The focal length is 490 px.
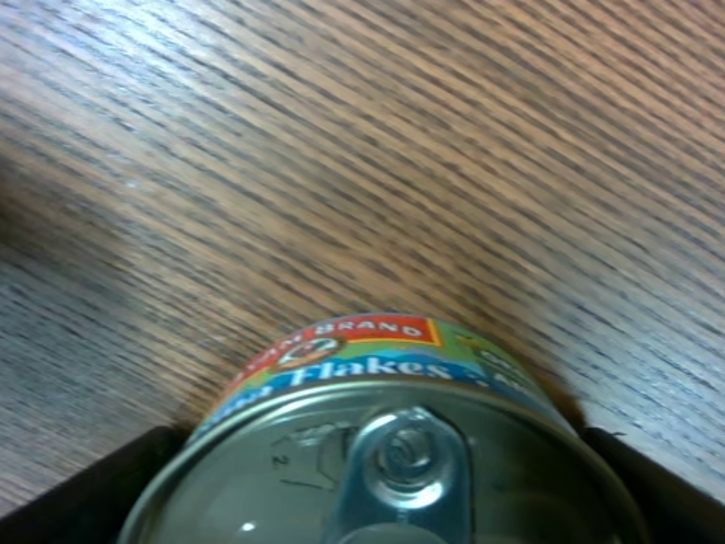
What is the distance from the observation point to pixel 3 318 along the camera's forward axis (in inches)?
3.71

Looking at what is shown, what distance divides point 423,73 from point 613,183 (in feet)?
0.128

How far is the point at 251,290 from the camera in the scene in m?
0.092

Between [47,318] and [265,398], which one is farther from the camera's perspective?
[47,318]

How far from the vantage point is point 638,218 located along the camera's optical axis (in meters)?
0.087

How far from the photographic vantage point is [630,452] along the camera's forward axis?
3.11 inches

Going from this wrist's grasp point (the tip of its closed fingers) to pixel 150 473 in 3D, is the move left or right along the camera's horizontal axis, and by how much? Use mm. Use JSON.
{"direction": "left", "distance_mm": 38}

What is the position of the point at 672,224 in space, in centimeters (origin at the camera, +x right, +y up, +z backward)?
(5.6, 0.9, -8.7)

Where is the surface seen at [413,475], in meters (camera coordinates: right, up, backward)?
(0.007, -0.027, -0.065)

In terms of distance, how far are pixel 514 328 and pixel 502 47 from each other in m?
0.050

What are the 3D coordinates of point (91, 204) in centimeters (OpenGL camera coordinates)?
(-4.9, 1.2, -8.9)

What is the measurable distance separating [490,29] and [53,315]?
95 millimetres

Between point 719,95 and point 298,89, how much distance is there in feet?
0.239

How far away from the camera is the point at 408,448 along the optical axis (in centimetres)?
6.5

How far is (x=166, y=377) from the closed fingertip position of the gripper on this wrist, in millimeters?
43

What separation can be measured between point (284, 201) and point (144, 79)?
0.103 ft

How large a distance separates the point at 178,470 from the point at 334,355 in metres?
0.027

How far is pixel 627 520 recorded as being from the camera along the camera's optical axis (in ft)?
0.227

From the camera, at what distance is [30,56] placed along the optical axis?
85 millimetres

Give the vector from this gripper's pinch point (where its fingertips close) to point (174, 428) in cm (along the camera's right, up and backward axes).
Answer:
(-4.0, 0.4, -0.3)

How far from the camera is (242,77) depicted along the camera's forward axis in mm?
84

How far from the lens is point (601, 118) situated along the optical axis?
0.084 m

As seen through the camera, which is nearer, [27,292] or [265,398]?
[265,398]
